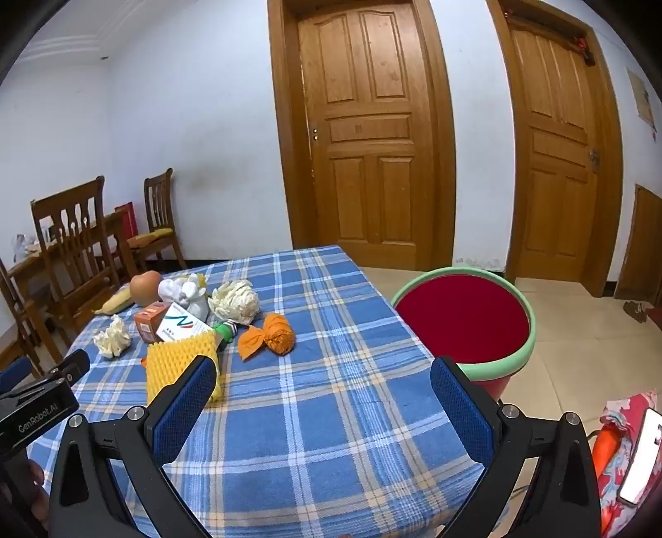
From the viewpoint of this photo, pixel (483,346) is 0.433 m away.
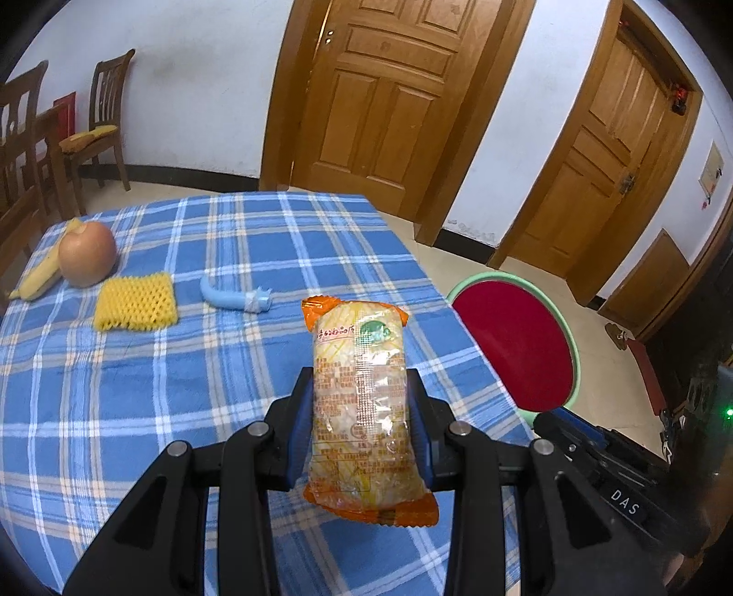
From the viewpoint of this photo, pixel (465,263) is 1.458 m away.
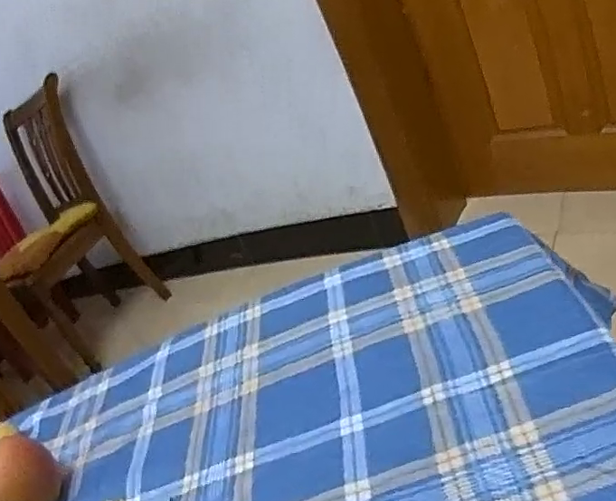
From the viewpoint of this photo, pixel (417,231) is 1.505 m away.
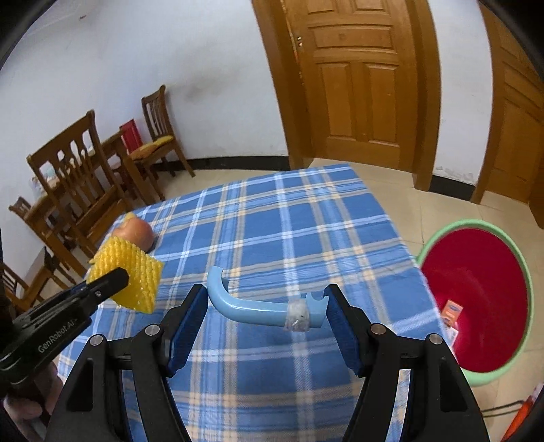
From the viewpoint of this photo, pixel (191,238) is 0.313 m away.
